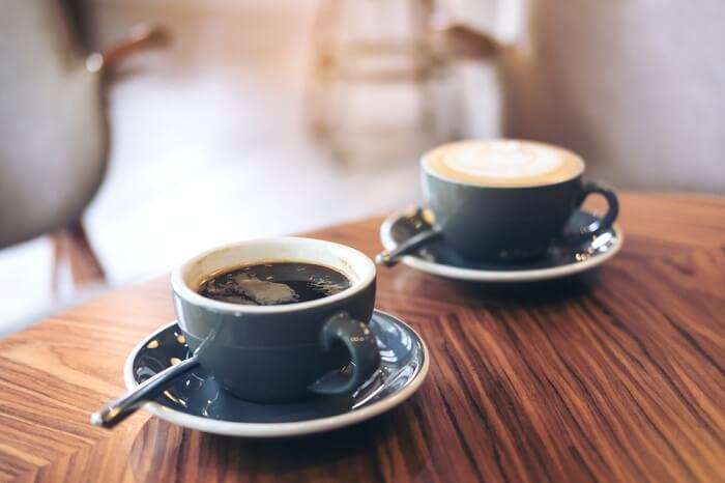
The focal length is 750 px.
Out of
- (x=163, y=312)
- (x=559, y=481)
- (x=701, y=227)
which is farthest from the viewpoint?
(x=701, y=227)

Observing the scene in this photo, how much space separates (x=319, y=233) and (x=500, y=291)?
19cm

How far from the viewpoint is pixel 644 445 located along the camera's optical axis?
1.25ft

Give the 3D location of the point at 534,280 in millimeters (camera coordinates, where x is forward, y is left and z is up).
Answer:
(558, -129, -29)

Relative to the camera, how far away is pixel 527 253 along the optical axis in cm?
60

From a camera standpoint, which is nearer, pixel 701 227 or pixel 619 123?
pixel 701 227

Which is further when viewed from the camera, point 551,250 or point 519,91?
point 519,91

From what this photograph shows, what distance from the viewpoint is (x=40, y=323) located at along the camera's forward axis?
1.73 ft

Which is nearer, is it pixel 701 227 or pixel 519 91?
pixel 701 227

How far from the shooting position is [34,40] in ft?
3.60

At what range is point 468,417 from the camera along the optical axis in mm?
408

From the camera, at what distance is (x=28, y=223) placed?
1.09m

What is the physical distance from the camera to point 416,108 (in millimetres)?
2760

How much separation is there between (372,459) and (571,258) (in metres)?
0.30

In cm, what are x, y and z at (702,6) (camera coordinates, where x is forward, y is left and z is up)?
(112, -51, 35)

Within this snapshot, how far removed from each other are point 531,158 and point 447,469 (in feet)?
1.05

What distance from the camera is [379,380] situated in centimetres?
41

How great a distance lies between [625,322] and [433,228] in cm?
17

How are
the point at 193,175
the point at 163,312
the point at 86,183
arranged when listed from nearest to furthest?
1. the point at 163,312
2. the point at 86,183
3. the point at 193,175

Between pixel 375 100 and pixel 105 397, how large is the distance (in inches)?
101

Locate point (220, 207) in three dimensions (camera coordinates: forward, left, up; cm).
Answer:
(195, 37, 9)

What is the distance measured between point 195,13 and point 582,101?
2.45 meters

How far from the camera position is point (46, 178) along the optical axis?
1109 millimetres
